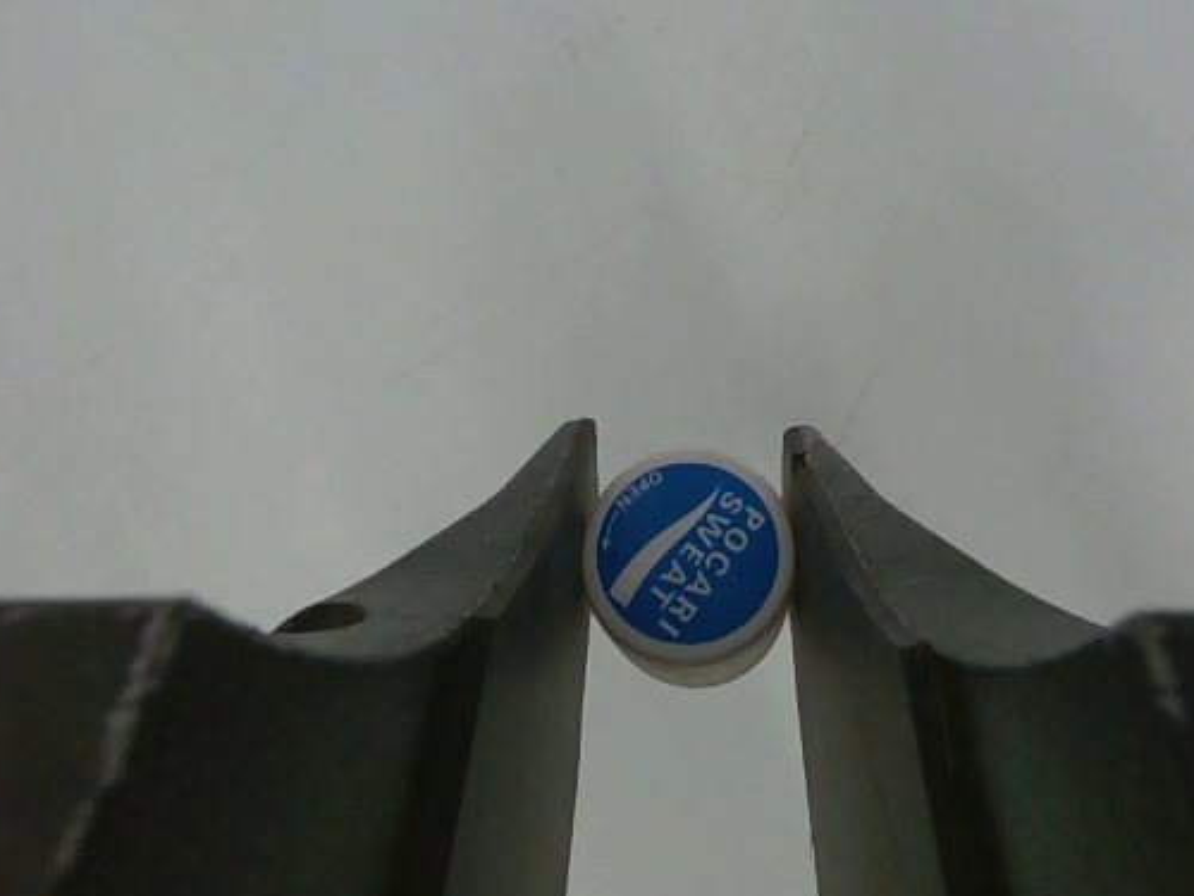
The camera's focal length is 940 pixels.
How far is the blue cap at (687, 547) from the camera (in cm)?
12.2
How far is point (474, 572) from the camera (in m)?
0.09
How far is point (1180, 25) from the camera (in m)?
0.28
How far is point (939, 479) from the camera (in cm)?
28.5
